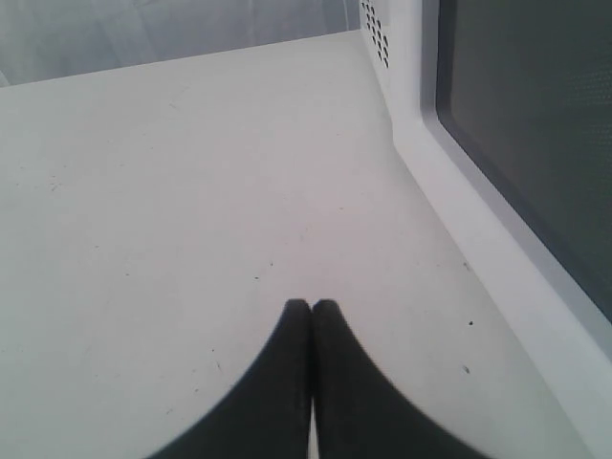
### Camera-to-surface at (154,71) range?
66.1 cm

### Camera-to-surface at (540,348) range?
23.0 cm

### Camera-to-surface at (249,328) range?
30.3 cm

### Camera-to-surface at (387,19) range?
39.0 cm

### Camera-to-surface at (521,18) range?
22.5 cm

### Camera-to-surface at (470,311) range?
29.2 cm

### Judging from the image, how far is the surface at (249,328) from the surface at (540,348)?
16.7 cm

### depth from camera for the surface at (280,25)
75.6 cm

